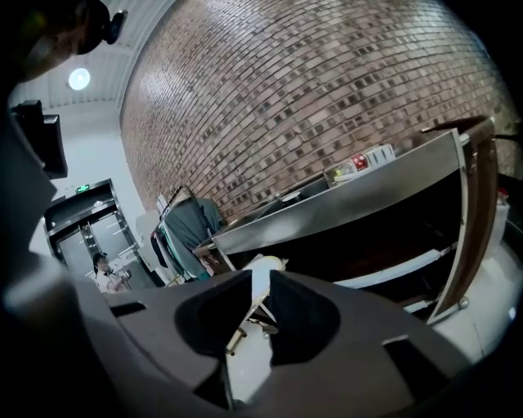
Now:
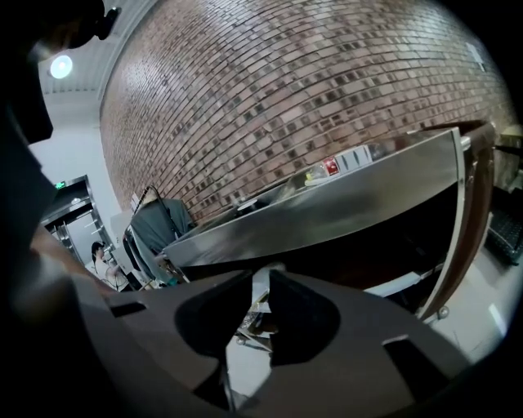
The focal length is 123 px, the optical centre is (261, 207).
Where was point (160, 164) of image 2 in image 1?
[190, 166]
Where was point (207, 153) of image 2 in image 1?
[238, 154]
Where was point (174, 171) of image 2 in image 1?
[205, 171]
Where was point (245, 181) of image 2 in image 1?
[276, 179]
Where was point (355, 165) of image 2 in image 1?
[383, 160]
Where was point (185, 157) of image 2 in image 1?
[217, 159]
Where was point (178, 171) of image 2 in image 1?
[209, 171]
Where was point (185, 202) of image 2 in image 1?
[215, 200]
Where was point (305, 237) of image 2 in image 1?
[355, 212]
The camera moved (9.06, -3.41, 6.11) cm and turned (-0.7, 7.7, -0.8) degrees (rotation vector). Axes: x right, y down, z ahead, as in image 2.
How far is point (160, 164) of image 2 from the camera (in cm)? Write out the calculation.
Match in image 1: (190, 166)
Lens distortion: too large to triangulate
Depth by eye ≈ 90.0 cm
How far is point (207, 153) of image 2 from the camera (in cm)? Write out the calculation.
Match in image 1: (238, 154)
Lens distortion: too large to triangulate
Depth by eye ≈ 72.2 cm
